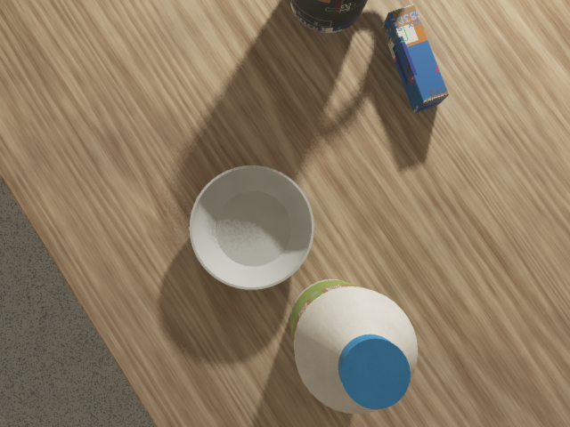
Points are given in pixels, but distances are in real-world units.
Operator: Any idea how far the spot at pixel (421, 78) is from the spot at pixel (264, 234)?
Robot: 0.17m
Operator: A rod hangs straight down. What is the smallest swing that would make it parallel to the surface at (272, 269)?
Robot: 47 degrees
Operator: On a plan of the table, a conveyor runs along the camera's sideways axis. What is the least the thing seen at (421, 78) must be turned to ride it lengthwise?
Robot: 71 degrees
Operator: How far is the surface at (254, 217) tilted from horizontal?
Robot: 0 degrees
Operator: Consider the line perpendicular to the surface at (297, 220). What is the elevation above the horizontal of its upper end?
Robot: 48 degrees
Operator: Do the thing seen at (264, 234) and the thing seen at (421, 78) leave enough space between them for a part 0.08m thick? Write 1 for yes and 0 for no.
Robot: 1
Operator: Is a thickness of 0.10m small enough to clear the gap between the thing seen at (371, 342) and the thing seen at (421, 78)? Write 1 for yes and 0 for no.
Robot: 1
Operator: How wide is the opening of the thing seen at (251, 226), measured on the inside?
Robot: 0.09m
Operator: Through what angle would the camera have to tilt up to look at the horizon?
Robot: 85 degrees
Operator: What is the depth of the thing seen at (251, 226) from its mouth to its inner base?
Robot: 0.02m
